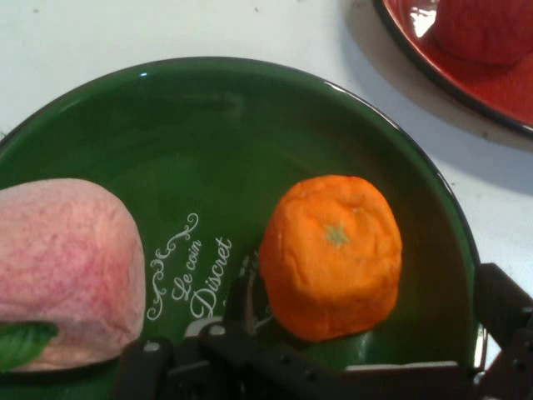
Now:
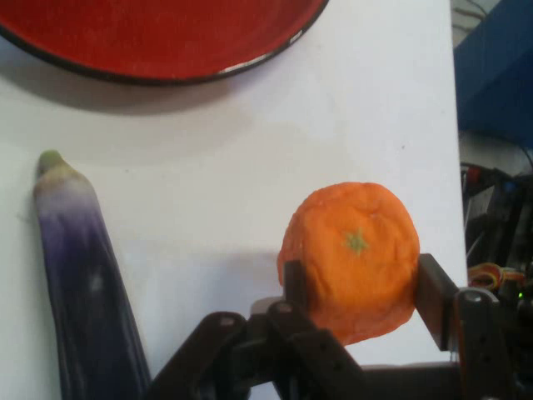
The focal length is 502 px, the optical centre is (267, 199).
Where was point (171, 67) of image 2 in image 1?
out of view
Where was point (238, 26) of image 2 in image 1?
out of view
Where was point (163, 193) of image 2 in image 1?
out of view
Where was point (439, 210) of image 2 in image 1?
out of view
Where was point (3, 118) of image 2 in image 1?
[496, 219]
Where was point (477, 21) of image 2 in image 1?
out of view
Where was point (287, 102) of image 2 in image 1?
out of view
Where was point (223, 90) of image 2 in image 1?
out of view
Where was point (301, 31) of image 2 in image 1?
out of view
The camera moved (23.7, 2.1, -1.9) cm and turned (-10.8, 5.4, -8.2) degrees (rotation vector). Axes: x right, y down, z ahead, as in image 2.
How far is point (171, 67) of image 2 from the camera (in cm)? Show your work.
In image 1: out of view, so can't triangulate
Depth by eye ≈ 29.8 cm
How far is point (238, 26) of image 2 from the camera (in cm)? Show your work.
In image 1: out of view, so can't triangulate
Depth by eye ≈ 32.5 cm
